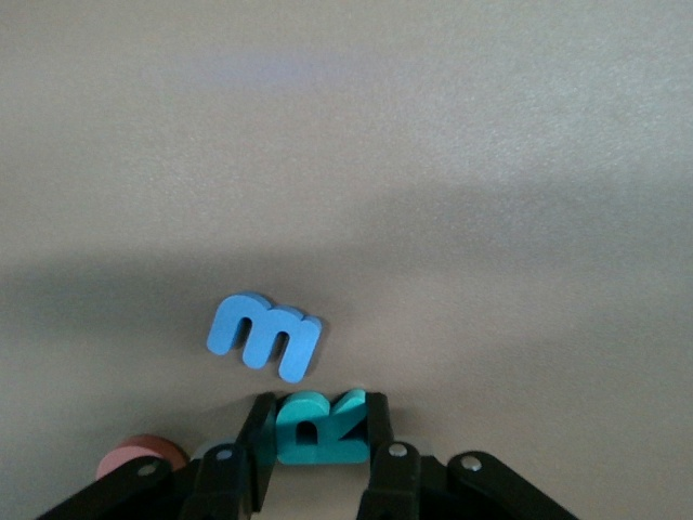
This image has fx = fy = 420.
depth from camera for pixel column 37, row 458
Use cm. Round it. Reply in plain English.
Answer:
Maybe 16 centimeters.
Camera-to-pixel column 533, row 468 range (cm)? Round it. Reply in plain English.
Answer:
16 centimeters or so.
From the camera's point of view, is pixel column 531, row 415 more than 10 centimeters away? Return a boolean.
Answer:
True
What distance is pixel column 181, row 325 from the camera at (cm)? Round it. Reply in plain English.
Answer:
15 centimeters, roughly.
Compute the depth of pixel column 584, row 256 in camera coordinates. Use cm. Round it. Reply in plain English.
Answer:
Depth: 15 centimeters.
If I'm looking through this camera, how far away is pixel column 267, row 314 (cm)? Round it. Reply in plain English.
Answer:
It's roughly 14 centimeters from the lens.
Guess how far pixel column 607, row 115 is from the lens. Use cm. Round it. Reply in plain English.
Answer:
About 14 centimeters from the camera.
